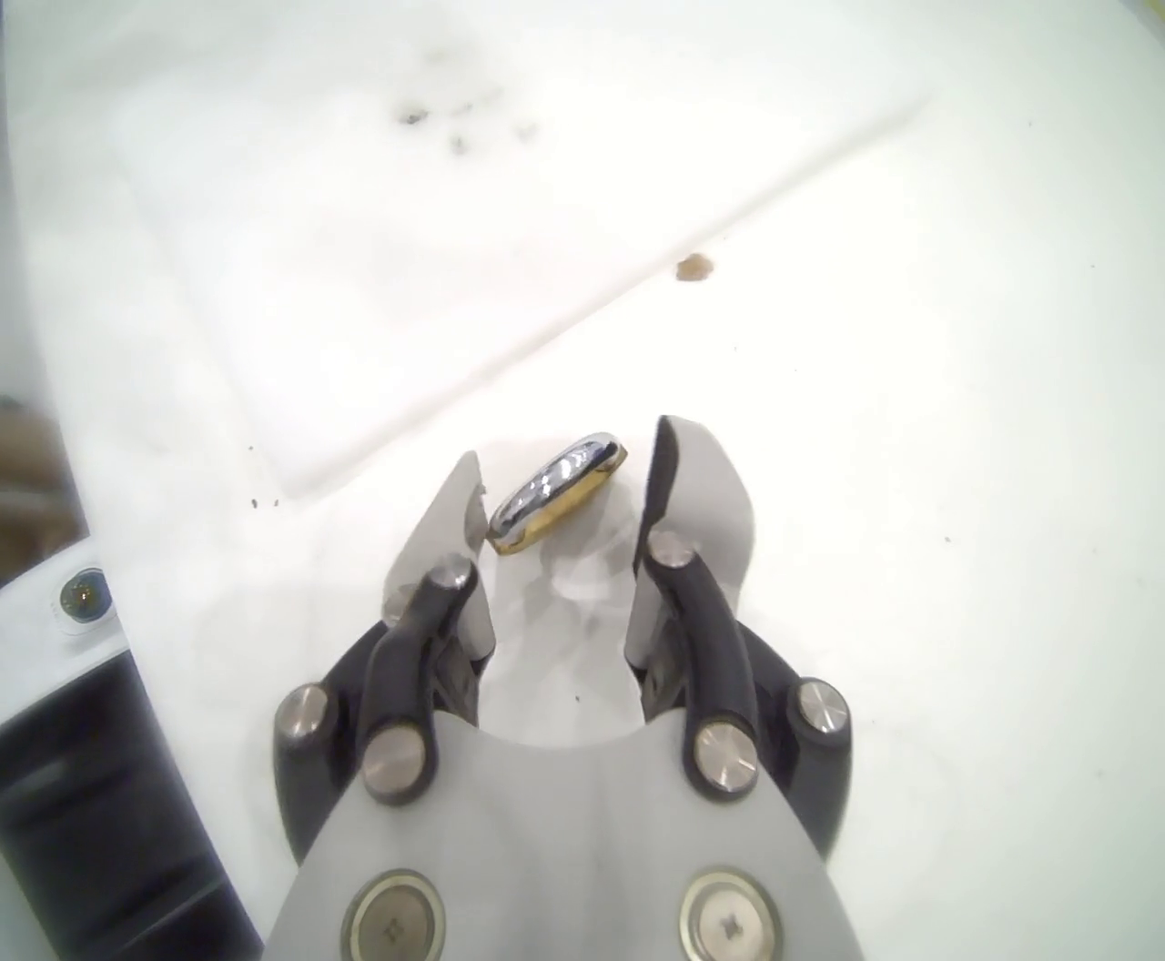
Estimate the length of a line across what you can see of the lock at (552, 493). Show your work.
Physical span ≈ 4.1 cm
Edges: (491, 543), (617, 441)
Span in the image = √((617 − 491)² + (543 − 441)²) = 162 px
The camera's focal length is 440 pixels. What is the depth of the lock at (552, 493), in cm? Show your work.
Distance = focal length × physical span ÷ span in the image = 440 × 4.1 ÷ 162 = 11.1 cm
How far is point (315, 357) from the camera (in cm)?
15.9
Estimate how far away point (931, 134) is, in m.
0.174
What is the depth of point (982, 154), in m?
0.173
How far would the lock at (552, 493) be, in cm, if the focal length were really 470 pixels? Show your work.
Distance = focal length × physical span ÷ span in the image = 470 × 4.1 ÷ 162 = 11.9 cm
